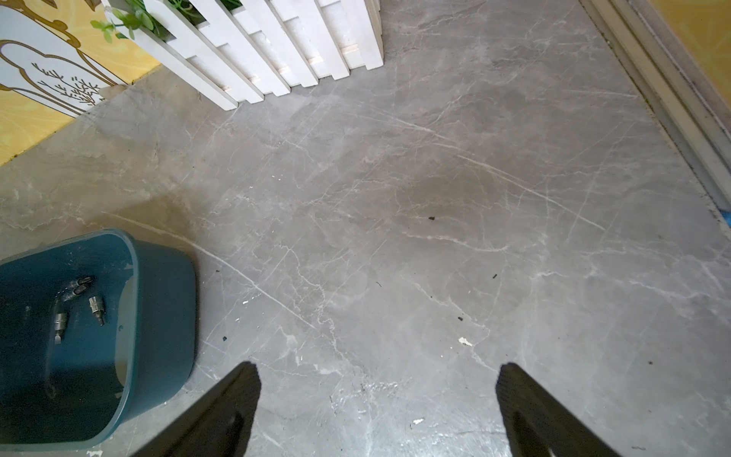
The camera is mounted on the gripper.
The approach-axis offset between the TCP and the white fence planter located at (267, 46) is 23.0 cm.
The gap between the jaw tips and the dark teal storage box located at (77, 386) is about 41.3 cm.
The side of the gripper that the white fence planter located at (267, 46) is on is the left.
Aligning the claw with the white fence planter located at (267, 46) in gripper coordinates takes 10.4 cm left and 12.4 cm up.
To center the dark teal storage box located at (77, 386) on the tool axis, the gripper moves 34.3 cm left and 19.5 cm down.
